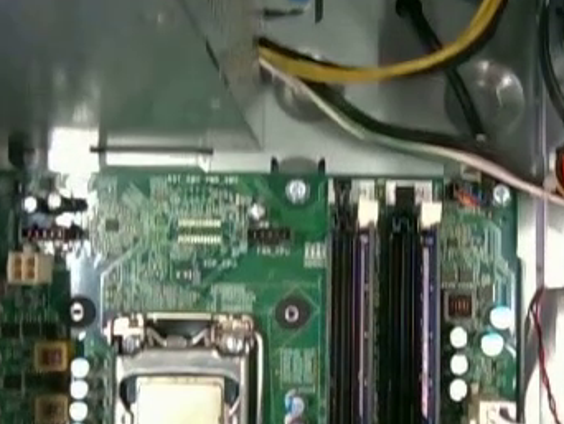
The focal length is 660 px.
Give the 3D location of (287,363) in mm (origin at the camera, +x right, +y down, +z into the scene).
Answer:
(2, 53, 229)

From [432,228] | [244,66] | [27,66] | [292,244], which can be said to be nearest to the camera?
[27,66]

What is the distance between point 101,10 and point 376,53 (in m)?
0.16

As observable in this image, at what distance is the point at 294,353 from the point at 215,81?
11.5 cm

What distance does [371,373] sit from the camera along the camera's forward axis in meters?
0.22

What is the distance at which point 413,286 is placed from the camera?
0.22 metres

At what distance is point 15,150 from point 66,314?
0.203ft

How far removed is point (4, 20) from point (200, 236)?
129mm

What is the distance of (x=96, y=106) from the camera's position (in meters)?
0.18

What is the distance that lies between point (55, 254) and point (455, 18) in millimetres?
170

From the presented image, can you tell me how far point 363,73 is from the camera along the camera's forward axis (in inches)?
8.00

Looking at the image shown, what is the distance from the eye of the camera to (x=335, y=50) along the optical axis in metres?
0.25

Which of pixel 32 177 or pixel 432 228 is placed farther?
pixel 32 177

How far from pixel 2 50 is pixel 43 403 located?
5.48 inches

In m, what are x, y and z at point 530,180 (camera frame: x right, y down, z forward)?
(0.085, -0.011, 0.219)

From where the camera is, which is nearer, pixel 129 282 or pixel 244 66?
pixel 244 66

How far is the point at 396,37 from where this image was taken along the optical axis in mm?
246

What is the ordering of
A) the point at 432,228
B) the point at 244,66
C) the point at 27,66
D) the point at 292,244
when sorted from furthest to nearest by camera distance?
1. the point at 292,244
2. the point at 432,228
3. the point at 244,66
4. the point at 27,66

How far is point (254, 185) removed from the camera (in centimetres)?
23.4

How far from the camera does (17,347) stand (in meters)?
0.23

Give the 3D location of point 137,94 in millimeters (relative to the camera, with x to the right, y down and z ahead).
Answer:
(-35, -28, 163)

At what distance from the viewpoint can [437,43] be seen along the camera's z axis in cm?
24.2
